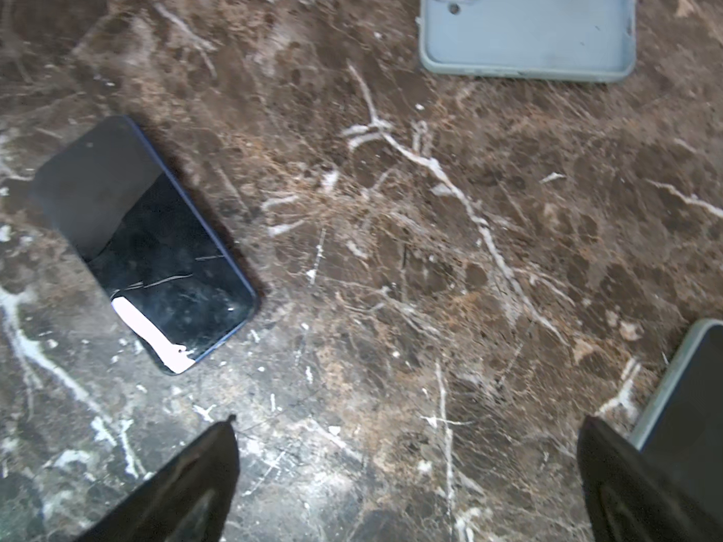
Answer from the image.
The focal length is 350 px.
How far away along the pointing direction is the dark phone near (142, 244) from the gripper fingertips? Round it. 13 centimetres
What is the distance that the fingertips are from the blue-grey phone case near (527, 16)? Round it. 26 centimetres
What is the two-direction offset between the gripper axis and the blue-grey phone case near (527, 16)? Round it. right by 9 centimetres and up by 11 centimetres
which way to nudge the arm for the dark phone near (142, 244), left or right left
